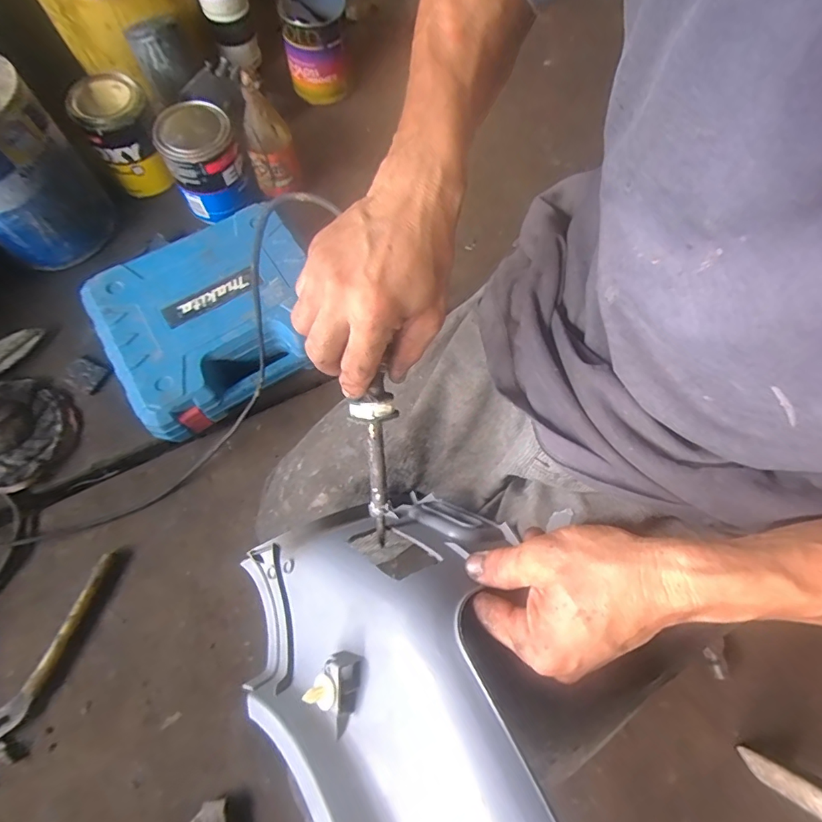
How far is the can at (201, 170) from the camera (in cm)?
69.3
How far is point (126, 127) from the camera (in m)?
0.668
